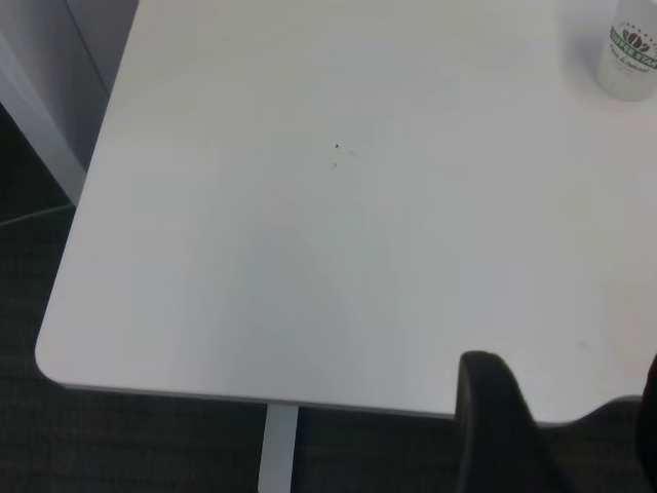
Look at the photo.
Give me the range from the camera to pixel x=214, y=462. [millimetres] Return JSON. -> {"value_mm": 1198}
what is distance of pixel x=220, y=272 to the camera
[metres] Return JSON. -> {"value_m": 0.511}
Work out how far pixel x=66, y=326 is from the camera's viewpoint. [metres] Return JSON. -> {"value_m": 0.490}
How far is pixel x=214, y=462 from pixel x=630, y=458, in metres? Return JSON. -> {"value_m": 0.791}
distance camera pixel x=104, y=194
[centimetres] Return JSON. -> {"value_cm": 54.1}
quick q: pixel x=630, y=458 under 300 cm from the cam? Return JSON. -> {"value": true}
